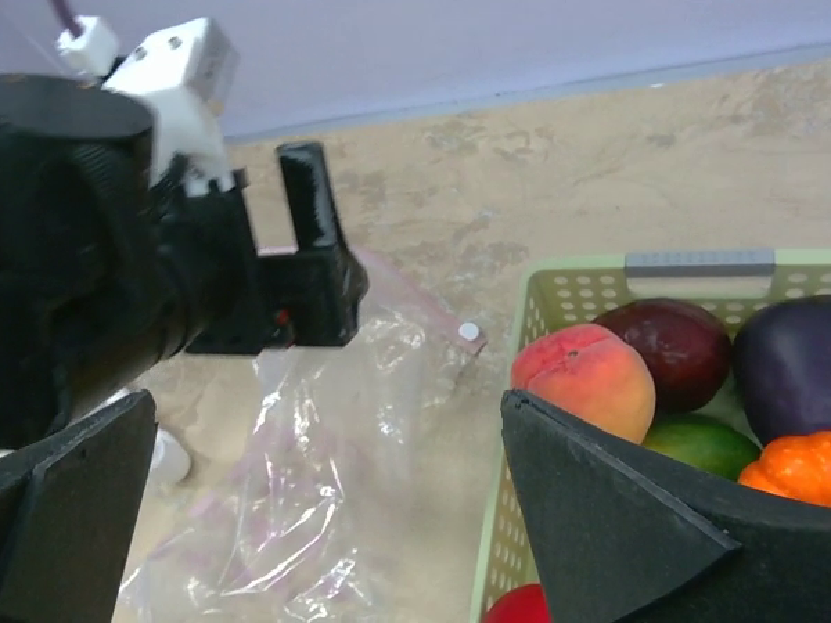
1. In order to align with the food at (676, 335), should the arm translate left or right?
Right, no doubt.
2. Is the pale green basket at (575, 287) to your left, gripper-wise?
nope
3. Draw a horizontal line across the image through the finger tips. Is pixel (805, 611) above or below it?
Pixel (805, 611) appears below the finger tips in the image.
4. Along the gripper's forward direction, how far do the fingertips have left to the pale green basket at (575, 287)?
That'd be 20.7 centimetres.
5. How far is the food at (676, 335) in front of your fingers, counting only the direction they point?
14.8 centimetres in the pointing direction.
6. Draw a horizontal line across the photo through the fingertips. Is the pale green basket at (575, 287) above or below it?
In the photo, the pale green basket at (575, 287) is above the fingertips.
